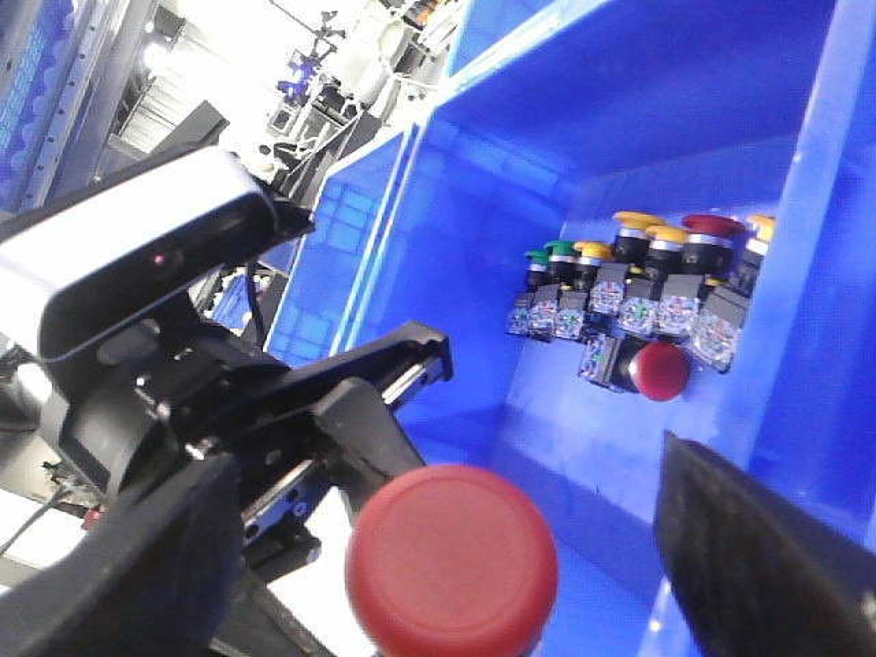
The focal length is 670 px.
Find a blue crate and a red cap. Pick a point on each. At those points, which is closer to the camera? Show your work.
Blue crate: pixel (671, 108), depth ≈ 43.1 cm
Red cap: pixel (452, 557), depth ≈ 11.8 cm
Compare the depths: 11.8 < 43.1
Answer: red cap
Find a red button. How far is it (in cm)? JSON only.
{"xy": [706, 225], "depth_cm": 41.4}
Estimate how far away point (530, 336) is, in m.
0.591
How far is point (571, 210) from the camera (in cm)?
62.7
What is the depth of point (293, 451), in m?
0.199
